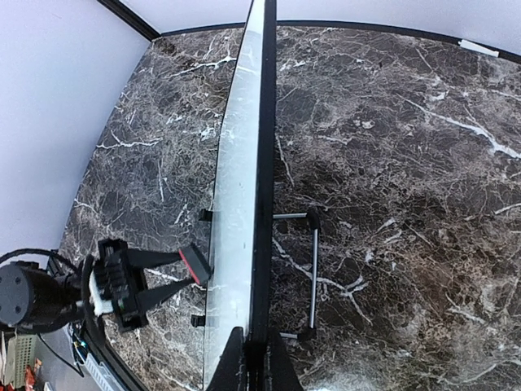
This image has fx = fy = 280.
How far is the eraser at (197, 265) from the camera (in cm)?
28.0
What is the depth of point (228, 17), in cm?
52.8
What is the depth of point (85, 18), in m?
0.551
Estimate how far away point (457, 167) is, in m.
0.262
